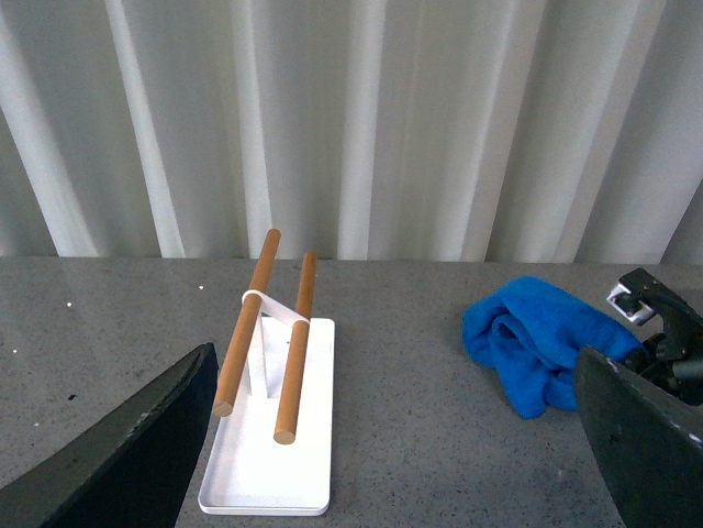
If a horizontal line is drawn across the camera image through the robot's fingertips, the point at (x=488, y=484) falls below it.
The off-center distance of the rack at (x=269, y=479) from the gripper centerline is 7.9 cm to the left.
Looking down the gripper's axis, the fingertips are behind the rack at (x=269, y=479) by 15.9 cm.
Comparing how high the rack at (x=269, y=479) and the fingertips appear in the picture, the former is lower.
